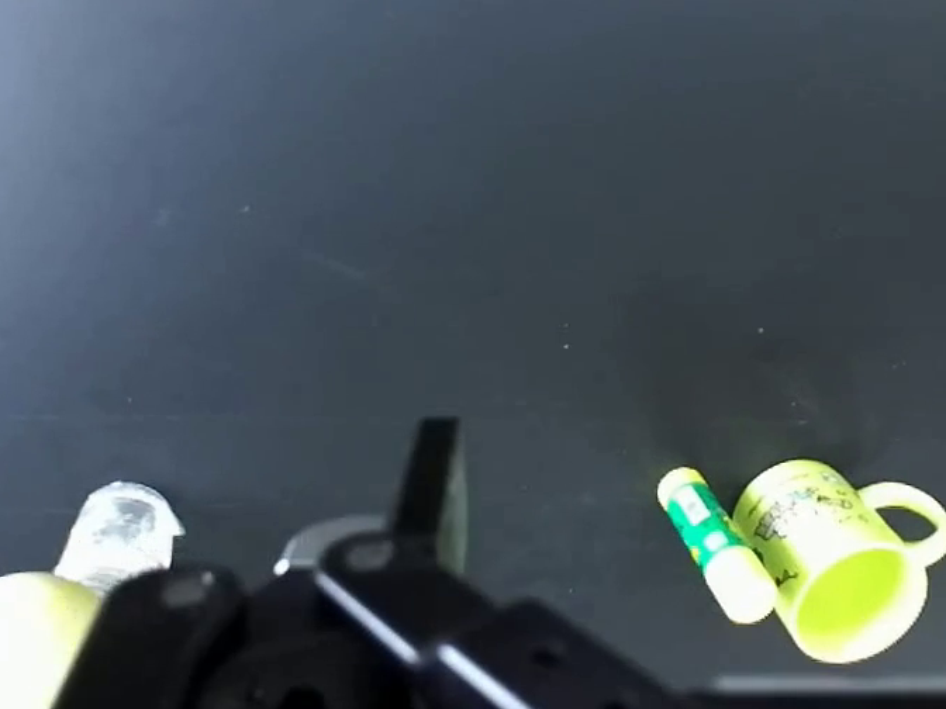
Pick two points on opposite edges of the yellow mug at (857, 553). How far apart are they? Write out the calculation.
True span ≈ 11.6 cm
Edge pixels: (813, 461), (897, 638)
Span in the image = √((897 - 813)² + (638 - 461)²) = 196 px
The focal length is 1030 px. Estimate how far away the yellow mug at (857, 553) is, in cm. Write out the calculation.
Distance = focal length · true span / span in the image = 1030 · 11.6 / 196 = 61.0 cm
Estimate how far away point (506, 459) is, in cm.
61.6
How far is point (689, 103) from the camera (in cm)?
54.9
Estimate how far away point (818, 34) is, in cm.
55.0
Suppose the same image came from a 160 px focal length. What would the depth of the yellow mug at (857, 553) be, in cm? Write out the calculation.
Distance = focal length · true span / span in the image = 160 · 11.6 / 196 = 9.5 cm
